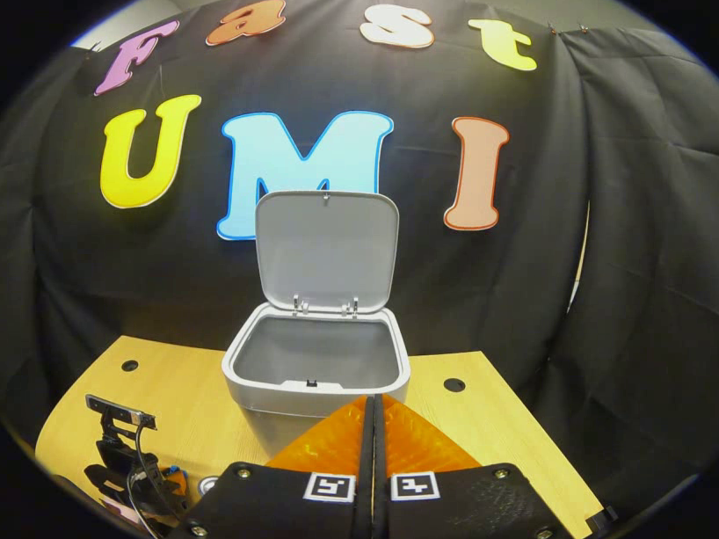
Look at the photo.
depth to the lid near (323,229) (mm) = 350
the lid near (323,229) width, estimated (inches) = 7.3
